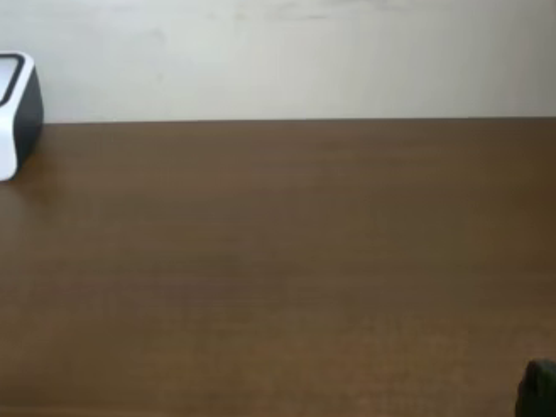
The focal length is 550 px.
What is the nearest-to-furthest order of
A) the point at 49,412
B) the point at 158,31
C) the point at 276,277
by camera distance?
the point at 49,412, the point at 276,277, the point at 158,31

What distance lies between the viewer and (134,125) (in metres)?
0.605

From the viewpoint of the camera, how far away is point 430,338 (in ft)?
1.115

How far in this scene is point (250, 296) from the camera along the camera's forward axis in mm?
369

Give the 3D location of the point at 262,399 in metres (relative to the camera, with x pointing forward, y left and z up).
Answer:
(0.299, 0.009, -0.102)

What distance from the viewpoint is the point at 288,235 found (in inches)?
16.90

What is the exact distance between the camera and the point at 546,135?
1.946 feet

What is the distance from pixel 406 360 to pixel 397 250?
0.107m

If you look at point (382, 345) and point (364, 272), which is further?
point (364, 272)

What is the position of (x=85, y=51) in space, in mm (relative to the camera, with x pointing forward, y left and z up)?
(573, 208, 169)

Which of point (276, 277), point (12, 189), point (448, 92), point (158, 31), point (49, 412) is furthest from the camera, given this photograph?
point (448, 92)

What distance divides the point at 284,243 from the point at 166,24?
0.290 metres

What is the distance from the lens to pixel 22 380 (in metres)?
0.304

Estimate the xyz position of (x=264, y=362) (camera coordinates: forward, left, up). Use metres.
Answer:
(0.321, 0.008, -0.089)

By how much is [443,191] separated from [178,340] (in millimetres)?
275

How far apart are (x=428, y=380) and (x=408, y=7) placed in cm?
40.2

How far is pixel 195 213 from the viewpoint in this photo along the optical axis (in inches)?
17.85

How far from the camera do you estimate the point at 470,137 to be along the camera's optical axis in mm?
587

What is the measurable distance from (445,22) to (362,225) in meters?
0.273

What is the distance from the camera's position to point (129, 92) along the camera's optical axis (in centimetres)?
60.0

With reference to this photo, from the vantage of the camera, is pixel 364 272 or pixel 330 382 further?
pixel 364 272

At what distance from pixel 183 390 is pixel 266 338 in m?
0.060

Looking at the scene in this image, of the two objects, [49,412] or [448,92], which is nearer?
[49,412]
